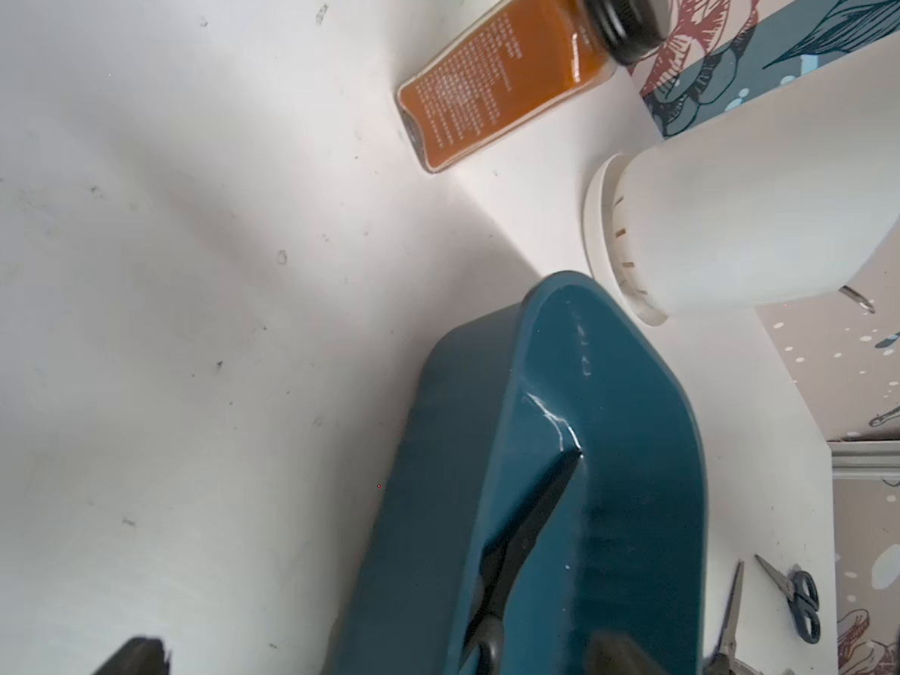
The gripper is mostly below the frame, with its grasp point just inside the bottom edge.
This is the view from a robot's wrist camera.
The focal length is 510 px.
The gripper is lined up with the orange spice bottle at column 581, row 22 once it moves 7.3 centimeters right and 10.9 centimeters up.
